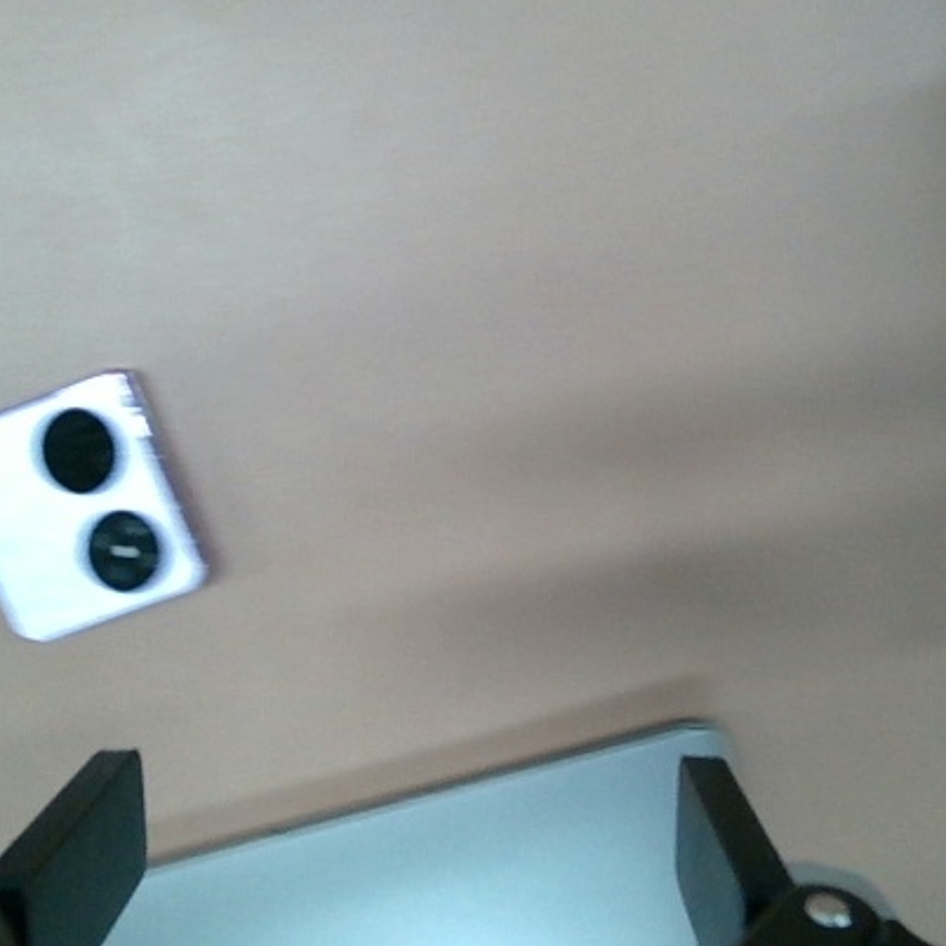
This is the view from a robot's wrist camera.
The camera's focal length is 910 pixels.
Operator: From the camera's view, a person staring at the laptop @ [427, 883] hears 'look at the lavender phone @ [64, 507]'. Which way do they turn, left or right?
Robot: Left
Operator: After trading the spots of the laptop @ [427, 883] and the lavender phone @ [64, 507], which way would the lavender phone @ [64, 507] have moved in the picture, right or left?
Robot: Right
